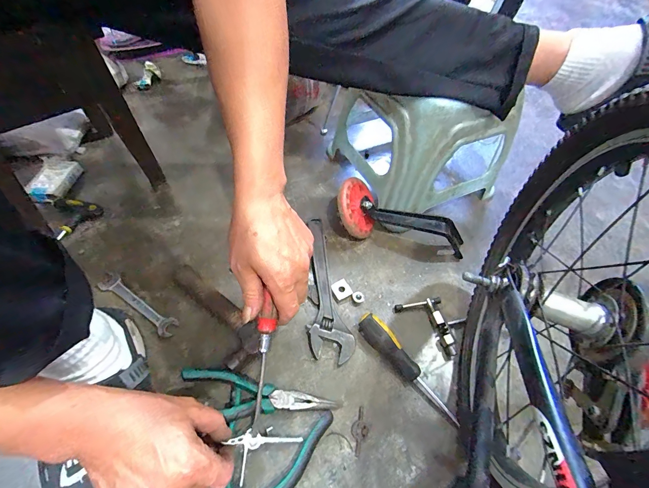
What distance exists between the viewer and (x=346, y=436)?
37.6 centimetres

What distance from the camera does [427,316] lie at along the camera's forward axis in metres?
0.475

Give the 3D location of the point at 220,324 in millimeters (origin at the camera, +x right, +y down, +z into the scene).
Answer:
(-144, 112, 434)

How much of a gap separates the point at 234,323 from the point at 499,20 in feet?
1.812

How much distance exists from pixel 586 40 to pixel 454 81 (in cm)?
20.2

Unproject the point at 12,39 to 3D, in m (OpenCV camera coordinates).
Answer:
(-0.316, -0.207, 0.317)

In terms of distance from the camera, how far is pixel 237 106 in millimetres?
303

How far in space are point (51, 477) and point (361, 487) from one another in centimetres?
30.7

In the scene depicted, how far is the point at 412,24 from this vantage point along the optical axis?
0.412m

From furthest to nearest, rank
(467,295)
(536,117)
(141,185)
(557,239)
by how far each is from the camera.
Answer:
(536,117)
(141,185)
(467,295)
(557,239)

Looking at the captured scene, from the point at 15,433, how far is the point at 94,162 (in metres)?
0.568

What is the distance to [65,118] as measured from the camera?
0.600 m

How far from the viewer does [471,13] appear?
42.1 centimetres

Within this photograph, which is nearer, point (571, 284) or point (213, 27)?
point (213, 27)

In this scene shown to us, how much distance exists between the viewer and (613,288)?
274 mm

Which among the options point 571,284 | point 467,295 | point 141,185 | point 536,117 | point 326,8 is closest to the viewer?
point 571,284

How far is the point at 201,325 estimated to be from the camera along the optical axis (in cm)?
43.5

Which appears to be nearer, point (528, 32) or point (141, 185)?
point (528, 32)

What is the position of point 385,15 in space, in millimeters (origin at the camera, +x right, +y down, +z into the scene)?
(80, -300, 411)

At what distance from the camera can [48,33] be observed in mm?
337

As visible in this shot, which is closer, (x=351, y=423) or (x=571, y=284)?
(x=571, y=284)

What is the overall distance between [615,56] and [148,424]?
684 mm

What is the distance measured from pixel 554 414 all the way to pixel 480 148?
1.975ft
